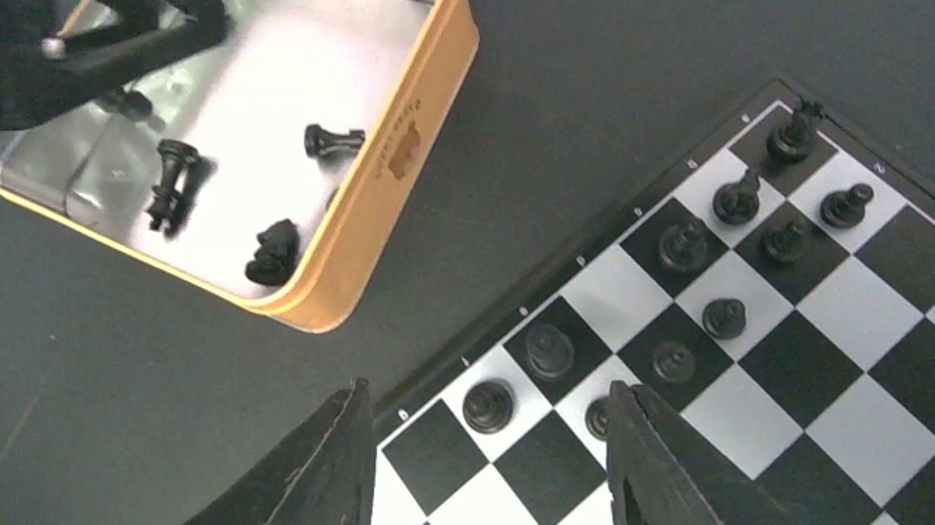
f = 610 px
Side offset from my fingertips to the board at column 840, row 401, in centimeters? 12.7 cm right
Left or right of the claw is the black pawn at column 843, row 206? right
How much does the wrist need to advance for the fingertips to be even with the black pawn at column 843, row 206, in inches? 5.5 in
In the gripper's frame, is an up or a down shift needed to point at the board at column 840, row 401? down
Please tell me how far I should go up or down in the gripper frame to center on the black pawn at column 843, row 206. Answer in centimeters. 2.9 cm down
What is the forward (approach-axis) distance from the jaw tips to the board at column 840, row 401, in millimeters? 95 mm
